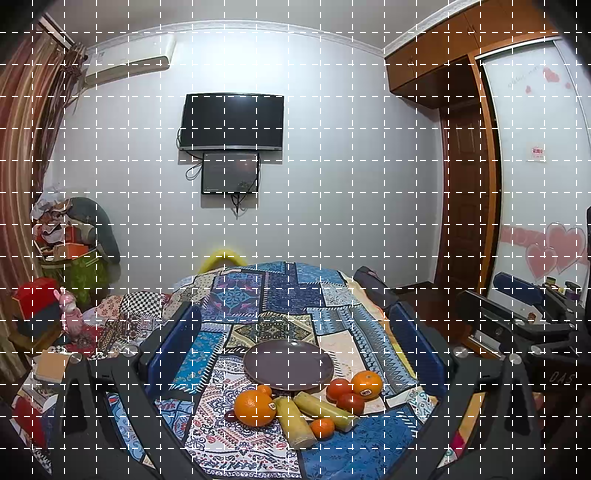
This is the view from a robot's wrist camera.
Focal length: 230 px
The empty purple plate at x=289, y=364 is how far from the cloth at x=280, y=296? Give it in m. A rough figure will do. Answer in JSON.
{"answer_m": 0.3}

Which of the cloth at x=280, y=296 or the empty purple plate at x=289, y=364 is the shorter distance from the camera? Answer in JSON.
{"answer": "empty purple plate"}

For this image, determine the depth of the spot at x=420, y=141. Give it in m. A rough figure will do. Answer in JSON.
{"answer_m": 1.9}

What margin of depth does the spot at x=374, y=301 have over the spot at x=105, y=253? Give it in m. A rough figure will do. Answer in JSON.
{"answer_m": 0.5}

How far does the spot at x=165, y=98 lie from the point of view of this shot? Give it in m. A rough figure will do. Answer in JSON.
{"answer_m": 1.3}

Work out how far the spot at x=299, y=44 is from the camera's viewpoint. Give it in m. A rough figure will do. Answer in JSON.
{"answer_m": 1.4}

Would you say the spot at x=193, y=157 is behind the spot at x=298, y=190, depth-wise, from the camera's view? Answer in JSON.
{"answer": false}

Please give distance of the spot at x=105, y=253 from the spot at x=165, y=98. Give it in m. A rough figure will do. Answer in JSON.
{"answer_m": 1.2}

